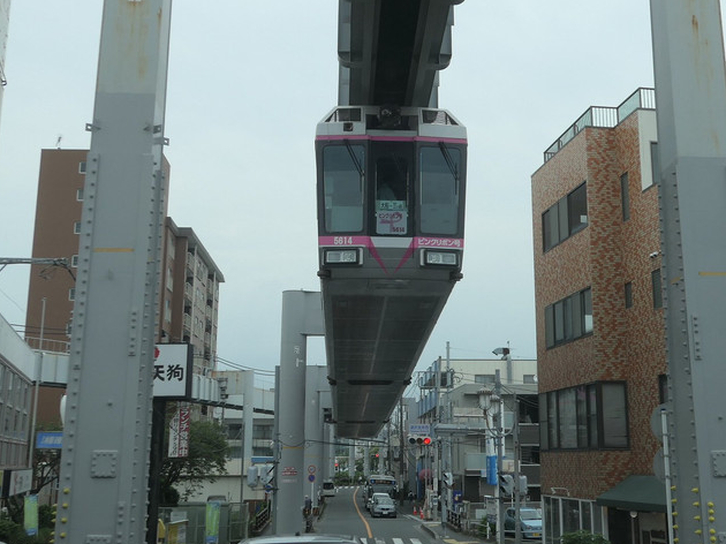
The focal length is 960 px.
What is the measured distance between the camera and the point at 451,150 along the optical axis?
16.4 meters

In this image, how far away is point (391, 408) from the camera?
4855cm

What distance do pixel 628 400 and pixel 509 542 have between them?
24.0m

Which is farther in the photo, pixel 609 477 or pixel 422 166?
pixel 609 477

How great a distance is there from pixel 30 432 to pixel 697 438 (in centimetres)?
2564

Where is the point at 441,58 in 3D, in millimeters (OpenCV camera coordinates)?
(1059, -2861, 12685)

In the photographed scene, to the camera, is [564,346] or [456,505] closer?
[564,346]

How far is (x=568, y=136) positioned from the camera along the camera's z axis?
30.6 meters

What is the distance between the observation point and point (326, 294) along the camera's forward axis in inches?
771

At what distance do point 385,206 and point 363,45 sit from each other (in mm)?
4300

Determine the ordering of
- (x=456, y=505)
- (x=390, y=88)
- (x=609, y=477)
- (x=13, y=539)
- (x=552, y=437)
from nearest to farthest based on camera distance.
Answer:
1. (x=390, y=88)
2. (x=609, y=477)
3. (x=552, y=437)
4. (x=13, y=539)
5. (x=456, y=505)

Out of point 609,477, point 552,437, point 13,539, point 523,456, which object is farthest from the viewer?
point 523,456

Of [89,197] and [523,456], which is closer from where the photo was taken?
[89,197]

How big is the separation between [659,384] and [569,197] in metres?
7.09

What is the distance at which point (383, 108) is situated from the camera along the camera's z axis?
1578cm

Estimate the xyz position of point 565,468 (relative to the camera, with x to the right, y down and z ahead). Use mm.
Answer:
(6012, 5807, 28706)

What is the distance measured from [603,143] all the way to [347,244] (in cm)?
1336

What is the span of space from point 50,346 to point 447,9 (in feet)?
209

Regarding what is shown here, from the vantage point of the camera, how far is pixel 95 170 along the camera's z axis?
11339 millimetres

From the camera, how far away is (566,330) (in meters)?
29.1

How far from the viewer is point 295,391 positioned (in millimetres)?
38012

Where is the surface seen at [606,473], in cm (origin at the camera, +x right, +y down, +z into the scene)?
(639, 524, 2529)

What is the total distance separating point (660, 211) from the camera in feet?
39.3
